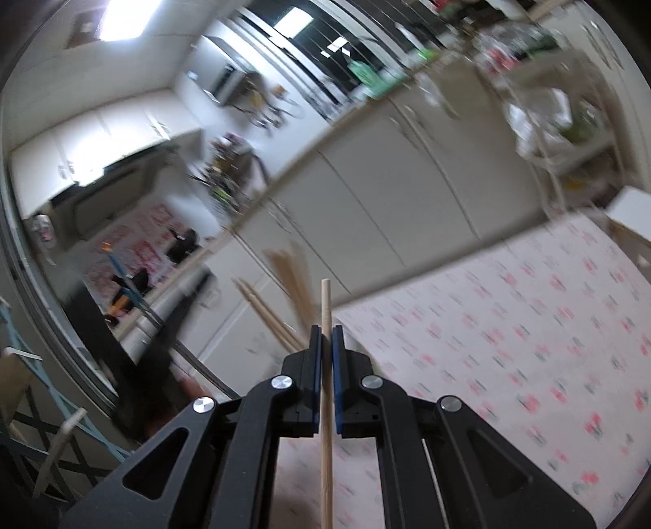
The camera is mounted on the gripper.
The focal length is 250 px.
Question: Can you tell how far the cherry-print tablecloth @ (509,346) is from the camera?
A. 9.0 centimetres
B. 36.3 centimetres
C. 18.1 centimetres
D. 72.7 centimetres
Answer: C

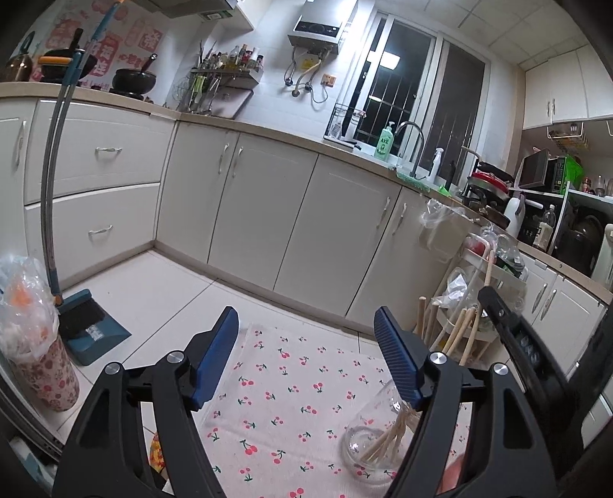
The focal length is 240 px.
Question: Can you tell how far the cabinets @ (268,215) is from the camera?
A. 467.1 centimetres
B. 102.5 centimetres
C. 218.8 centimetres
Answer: B

